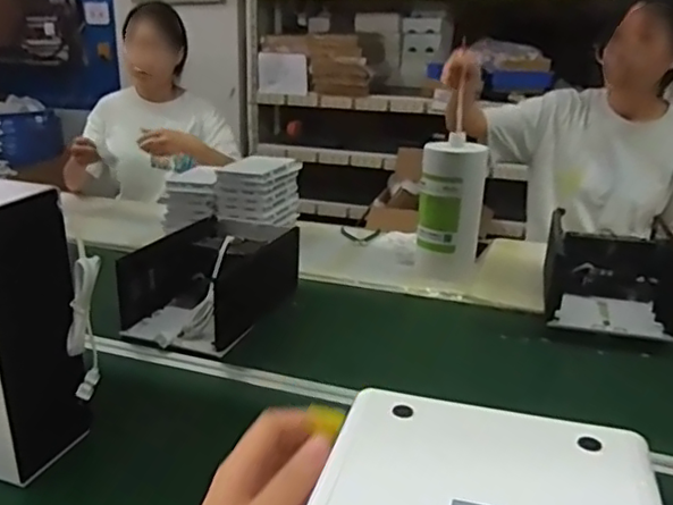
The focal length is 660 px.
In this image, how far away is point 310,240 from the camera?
155.3 cm

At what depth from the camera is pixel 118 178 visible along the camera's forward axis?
6.864 ft

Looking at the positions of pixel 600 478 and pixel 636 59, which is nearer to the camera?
pixel 600 478

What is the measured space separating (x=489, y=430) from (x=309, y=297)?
1.036 meters

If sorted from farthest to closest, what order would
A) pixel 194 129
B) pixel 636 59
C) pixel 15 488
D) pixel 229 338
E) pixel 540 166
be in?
1. pixel 194 129
2. pixel 540 166
3. pixel 636 59
4. pixel 229 338
5. pixel 15 488

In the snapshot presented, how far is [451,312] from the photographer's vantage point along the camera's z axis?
132.1 centimetres

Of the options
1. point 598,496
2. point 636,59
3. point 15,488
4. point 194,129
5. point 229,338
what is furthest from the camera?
point 194,129

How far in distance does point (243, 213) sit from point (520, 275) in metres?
0.628

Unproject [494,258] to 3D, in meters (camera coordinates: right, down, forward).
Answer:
(0.361, 0.022, 1.573)

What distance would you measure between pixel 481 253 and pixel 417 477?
1373 millimetres

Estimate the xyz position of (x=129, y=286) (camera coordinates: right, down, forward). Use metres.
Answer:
(-0.372, 0.065, 1.150)

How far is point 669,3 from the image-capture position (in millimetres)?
1540

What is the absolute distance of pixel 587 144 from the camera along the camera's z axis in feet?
5.682

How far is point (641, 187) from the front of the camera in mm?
1688

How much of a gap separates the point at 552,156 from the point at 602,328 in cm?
69.2

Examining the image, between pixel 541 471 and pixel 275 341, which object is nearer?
pixel 541 471

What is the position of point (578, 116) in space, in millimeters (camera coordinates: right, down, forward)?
(594, -328, 1739)

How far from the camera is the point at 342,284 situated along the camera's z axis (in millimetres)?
1383

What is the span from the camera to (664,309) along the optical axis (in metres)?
1.195

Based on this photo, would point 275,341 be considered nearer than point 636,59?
Yes

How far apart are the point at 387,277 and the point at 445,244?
0.138 metres

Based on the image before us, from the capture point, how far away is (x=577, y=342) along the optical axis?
1.186 metres

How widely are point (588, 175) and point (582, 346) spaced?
685mm
